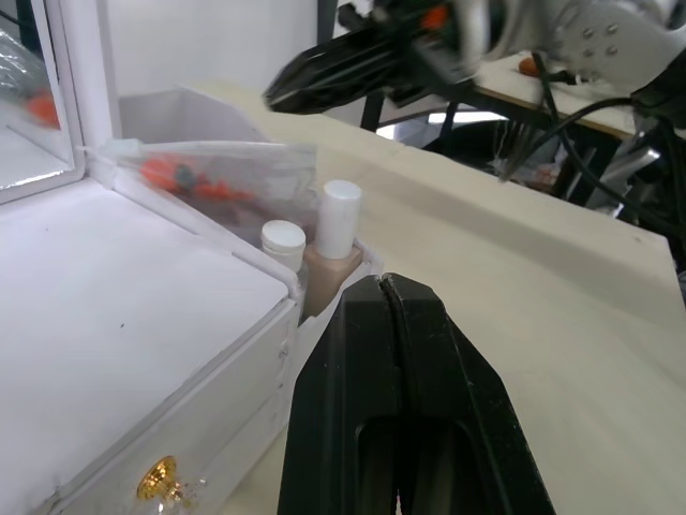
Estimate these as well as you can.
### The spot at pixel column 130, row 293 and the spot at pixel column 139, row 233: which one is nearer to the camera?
the spot at pixel column 130, row 293

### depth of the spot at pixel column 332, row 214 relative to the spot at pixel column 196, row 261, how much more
77 mm

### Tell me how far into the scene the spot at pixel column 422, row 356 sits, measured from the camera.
66 mm

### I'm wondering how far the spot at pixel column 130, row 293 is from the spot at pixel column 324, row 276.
131 mm

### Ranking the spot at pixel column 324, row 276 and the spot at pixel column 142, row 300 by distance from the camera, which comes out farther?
the spot at pixel column 324, row 276

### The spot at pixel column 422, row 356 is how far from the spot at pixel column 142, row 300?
121 mm

